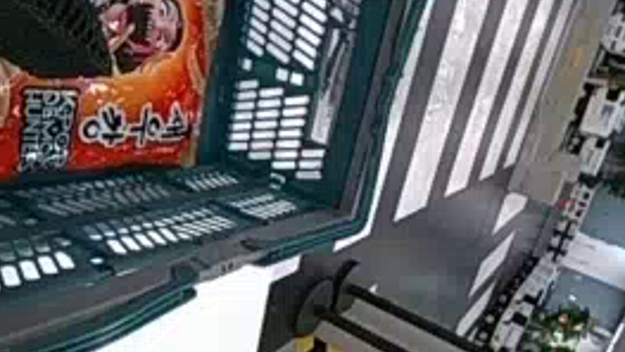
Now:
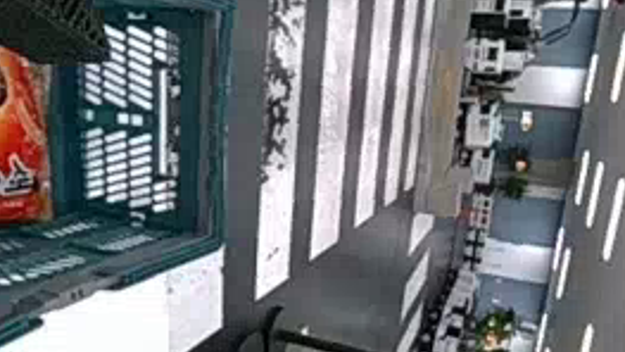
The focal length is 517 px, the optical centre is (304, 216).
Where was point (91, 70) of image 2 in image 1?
[258, 18]
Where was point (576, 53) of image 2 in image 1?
out of view
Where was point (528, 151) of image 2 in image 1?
out of view
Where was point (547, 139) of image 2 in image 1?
out of view
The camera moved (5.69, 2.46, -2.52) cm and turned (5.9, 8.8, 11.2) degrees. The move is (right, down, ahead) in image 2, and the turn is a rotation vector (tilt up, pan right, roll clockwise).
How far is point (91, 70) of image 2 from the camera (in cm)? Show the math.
In image 1: (258, 18)
Lens distortion: small
Without the rotation = (258, 18) rotated by (-5.9, -8.8, -11.2) degrees = (147, 92)
Parallax in x = 147 − 91 = 56 px
Pixels from centre = 147 − 304 = -157 px
Depth = (focal length × move right − pixels from centre × move ahead) / parallax = (517 × 5.69 − (-157) × (-2.52)) / 56 = (2941.73 − 395.64) / 56 = 2546.09 / 56 = 45.5 cm
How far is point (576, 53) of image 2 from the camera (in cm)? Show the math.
In image 1: out of view, so can't triangulate
Depth ≈ 1282.0 cm
